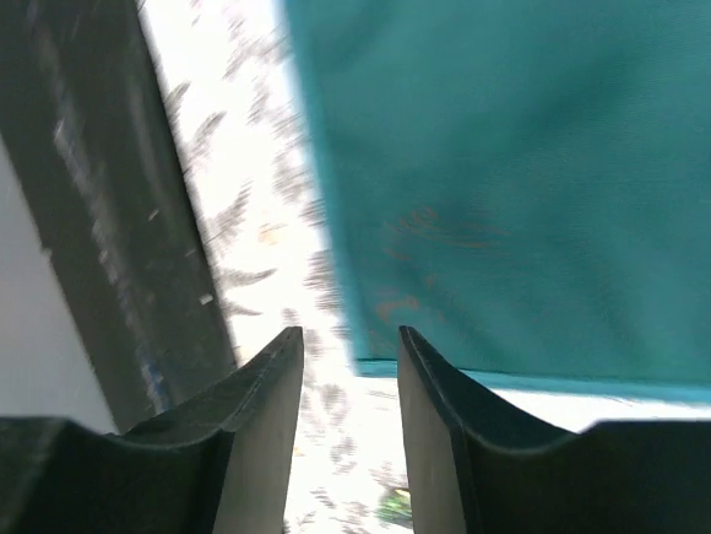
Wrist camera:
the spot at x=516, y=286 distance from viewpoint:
0.18 m
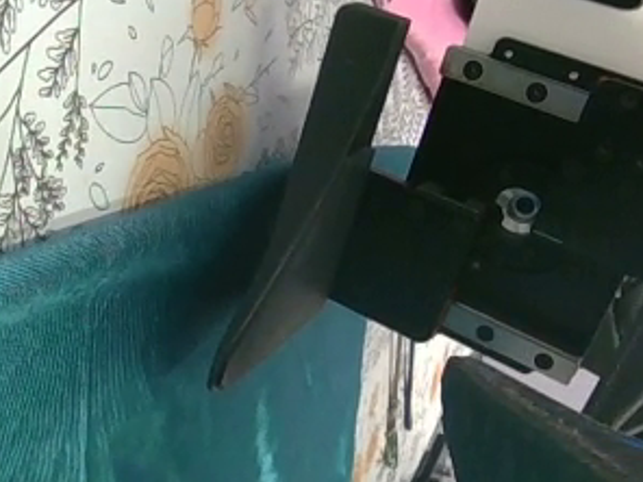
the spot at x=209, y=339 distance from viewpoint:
0.26 m
